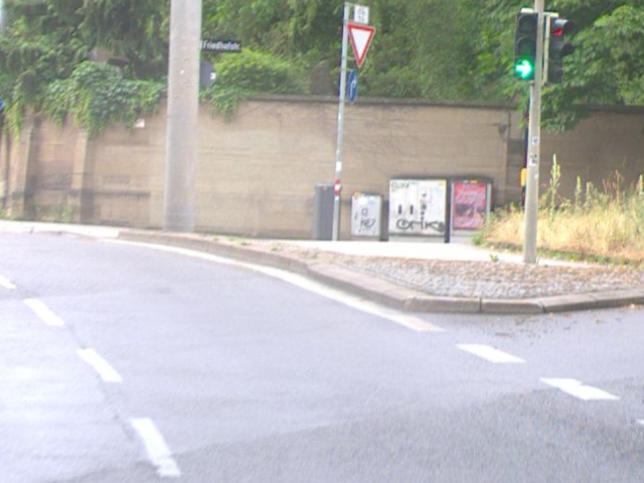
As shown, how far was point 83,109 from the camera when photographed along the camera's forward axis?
6958 centimetres

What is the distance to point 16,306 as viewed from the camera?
28.8 m

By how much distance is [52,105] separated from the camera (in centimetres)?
7094

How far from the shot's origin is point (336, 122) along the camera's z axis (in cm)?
6777

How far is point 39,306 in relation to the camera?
2903 cm

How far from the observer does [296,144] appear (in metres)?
67.9

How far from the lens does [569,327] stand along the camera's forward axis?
92.5 ft
